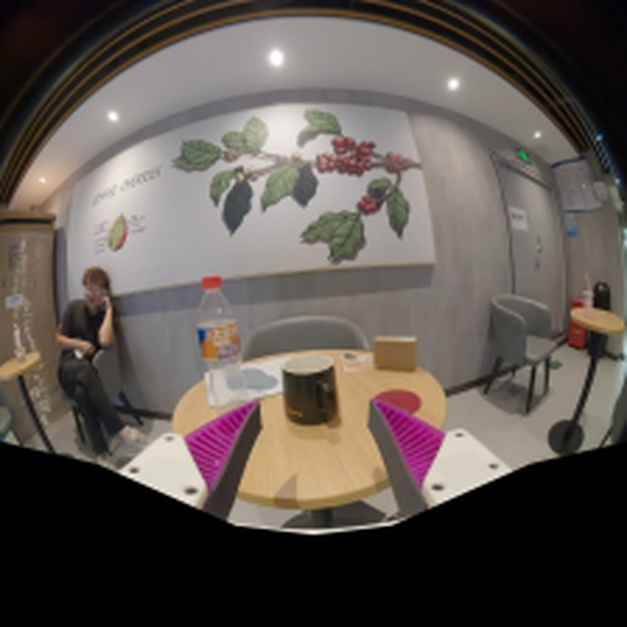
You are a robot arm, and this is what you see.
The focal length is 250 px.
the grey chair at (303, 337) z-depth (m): 1.36
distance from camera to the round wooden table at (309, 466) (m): 0.27
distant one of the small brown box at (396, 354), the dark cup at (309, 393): small brown box
